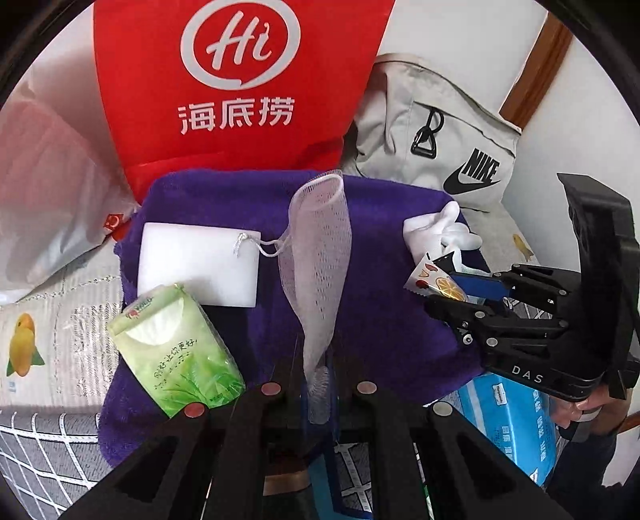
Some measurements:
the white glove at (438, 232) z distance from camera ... 0.21 m
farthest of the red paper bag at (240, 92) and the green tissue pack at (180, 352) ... the red paper bag
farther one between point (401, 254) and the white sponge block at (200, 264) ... point (401, 254)
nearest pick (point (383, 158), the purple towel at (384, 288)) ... the purple towel at (384, 288)
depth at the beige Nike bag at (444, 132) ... 0.22 m
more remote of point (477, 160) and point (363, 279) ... point (477, 160)
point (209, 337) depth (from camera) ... 0.12 m
